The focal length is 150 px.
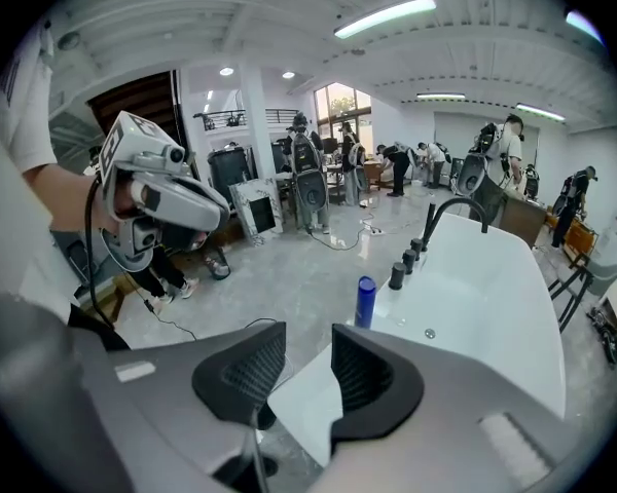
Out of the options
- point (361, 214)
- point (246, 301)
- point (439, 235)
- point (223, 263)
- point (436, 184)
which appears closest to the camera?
point (439, 235)

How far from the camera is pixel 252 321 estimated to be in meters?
1.06

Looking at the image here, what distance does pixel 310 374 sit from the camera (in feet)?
0.93

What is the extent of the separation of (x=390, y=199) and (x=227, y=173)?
3309 mm

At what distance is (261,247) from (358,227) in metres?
1.41

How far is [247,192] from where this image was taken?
5.702 feet

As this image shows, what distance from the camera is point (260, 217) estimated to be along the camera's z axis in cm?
196.2

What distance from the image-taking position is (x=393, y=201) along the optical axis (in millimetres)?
3068

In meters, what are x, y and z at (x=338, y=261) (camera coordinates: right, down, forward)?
(0.319, 0.157, 1.594)

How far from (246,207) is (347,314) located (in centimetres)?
160.9

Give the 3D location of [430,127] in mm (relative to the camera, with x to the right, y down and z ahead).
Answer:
(3910, -3849, 3437)

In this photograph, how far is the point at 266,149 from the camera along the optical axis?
6.827 ft

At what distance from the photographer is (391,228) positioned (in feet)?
6.73

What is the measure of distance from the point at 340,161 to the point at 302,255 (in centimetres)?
243.7

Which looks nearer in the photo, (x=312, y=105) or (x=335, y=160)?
(x=335, y=160)

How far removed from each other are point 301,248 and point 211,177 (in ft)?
5.99

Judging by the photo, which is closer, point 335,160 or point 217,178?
point 217,178

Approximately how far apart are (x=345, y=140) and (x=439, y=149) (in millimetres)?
3531

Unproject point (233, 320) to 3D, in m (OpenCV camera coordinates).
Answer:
(-0.587, 0.585, 1.071)

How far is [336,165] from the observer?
2.85 m

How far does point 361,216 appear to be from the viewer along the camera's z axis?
2.57 metres

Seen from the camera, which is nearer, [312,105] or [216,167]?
[216,167]

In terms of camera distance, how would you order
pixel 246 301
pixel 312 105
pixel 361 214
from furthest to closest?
1. pixel 312 105
2. pixel 361 214
3. pixel 246 301
